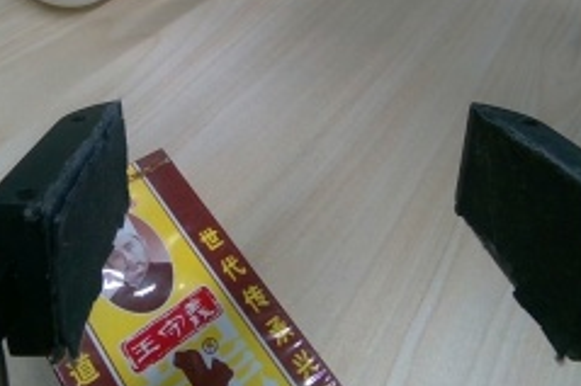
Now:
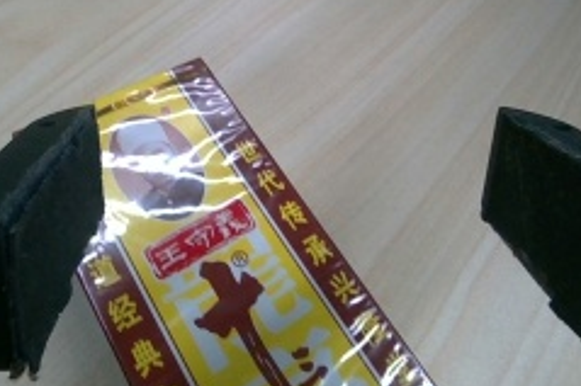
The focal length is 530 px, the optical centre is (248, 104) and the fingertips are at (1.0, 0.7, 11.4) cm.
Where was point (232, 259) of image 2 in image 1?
[202, 347]
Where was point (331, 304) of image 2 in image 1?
[295, 382]
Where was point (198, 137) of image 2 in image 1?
[163, 227]
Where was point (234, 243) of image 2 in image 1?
[204, 331]
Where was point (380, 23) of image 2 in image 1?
[322, 99]
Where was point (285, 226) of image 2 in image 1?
[249, 310]
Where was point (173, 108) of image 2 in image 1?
[139, 200]
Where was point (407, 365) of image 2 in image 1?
out of view
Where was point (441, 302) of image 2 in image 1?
[390, 365]
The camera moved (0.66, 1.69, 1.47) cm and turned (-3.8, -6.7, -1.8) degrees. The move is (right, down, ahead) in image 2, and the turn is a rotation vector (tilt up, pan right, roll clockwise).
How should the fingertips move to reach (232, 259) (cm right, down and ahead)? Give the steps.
In image 1: (202, 347)
Lens distortion: small
Without the rotation = (202, 347) rotated by (3.8, 6.7, 1.8) degrees = (258, 304)
Shift in y = 304 - 259 = 45 px
Pixels from centre = 304 - 104 = 200 px
Depth = (focal length * move down - pixels from centre * move ahead) / shift = (530 * 1.69 - 200 * 1.47) / 45 = (895.7 - 294) / 45 = 601.7 / 45 = 13.4 cm
Right of the camera = (x - centre x) * depth / focal length = (232 - 248) * 13.4 / 530 = -0.4 cm
Down from the camera = (y - centre y) * depth / focal length = (259 - 104) * 13.4 / 530 = 3.9 cm
Offset = (right, down, depth) - fingertips = (-0.4, 3.9, 13.4) - (1.0, 0.7, 11.4) = (-1.4, 3.2, 2.0) cm
Would closing now pinch that exact spot? no
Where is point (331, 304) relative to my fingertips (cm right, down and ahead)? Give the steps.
In image 1: (295, 382)
Lens distortion: small
Without the rotation = (295, 382) rotated by (3.8, 6.7, 1.8) degrees = (348, 345)
Shift in y = 345 - 304 = 41 px
Pixels from centre = 345 - 104 = 241 px
Depth = (focal length * move down - pixels from centre * move ahead) / shift = (530 * 1.69 - 241 * 1.47) / 41 = (895.7 - 354.27) / 41 = 541.43 / 41 = 13.2 cm
Right of the camera = (x - centre x) * depth / focal length = (331 - 248) * 13.2 / 530 = 2.1 cm
Down from the camera = (y - centre y) * depth / focal length = (304 - 104) * 13.2 / 530 = 5.0 cm
Offset = (right, down, depth) - fingertips = (2.1, 5.0, 13.2) - (1.0, 0.7, 11.4) = (1.1, 4.3, 1.8) cm
Would closing now pinch that exact spot? no
